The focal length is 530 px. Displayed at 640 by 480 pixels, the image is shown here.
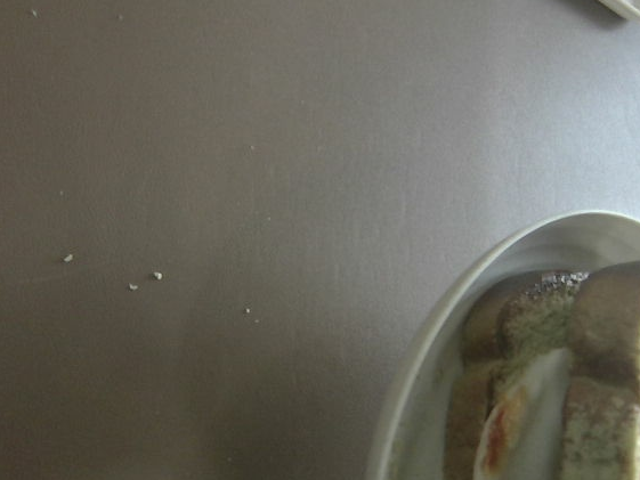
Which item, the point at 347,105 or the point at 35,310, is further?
the point at 347,105

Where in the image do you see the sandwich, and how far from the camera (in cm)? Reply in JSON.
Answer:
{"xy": [598, 395], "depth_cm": 13.6}

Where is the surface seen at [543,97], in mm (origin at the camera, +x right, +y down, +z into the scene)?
(126, -80, 299)

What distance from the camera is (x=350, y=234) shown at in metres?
0.22

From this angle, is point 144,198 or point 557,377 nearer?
point 557,377

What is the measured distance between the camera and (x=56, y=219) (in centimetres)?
16.6

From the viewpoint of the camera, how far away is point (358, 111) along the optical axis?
23.1cm

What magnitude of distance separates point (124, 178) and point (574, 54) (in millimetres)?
276

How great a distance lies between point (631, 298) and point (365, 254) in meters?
0.10

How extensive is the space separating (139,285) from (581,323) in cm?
13.6

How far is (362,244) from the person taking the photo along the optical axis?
223mm

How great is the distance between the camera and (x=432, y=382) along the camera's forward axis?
167mm

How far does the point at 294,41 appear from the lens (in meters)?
0.22

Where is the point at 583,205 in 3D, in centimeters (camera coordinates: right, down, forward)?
(15.3, -2.0, 30.7)

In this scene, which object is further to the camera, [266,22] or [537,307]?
[266,22]

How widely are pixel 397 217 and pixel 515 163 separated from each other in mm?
87

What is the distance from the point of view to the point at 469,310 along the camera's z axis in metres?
0.17

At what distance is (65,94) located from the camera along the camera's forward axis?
17.2 centimetres
